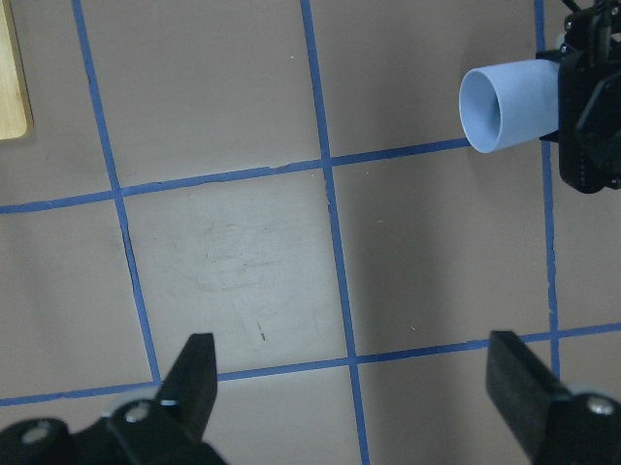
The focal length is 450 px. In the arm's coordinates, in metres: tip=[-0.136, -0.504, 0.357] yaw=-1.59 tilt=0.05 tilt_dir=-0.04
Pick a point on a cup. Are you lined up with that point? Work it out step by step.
Cup: at (505, 106)
Where the gripper would land: (335, 215)
Error right in the image: about 0.148 m
Error up in the image: about 0.106 m
Image right, in the arm's axes = (cos(yaw), sin(yaw)) = (cos(-1.59), sin(-1.59)) = (-0.019, -1.000)
Image up, in the arm's axes = (-sin(yaw), cos(yaw)) = (1.000, -0.019)
Move = error right * image right + error up * image up = 0.148 * (-0.019, -1.000) + 0.106 * (1.000, -0.019) = (0.103, -0.150) m
Target = tip + move = (-0.136, -0.504) + (0.103, -0.150) = (-0.033, -0.654) m
Length of the move = sqrt(0.103^2 + (-0.150)^2) = 0.182 m
Lined up (within 0.02 m)? 0.182 >= 0.02, so no
